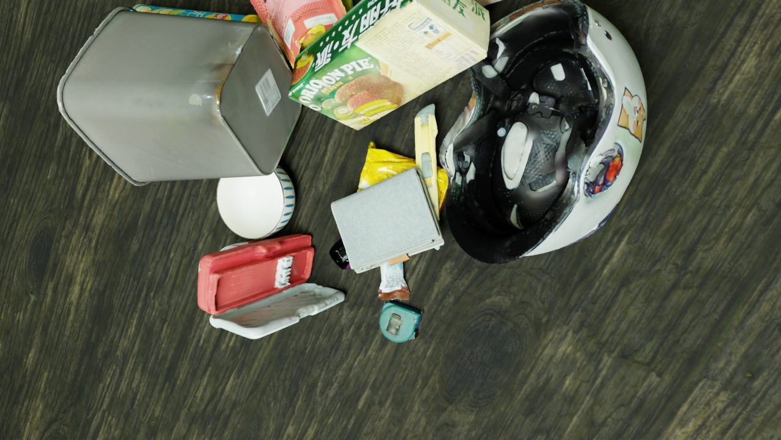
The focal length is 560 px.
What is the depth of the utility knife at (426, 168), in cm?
70.7
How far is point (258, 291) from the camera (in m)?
0.688
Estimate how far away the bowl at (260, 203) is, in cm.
81.5
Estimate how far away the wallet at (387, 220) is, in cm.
71.5
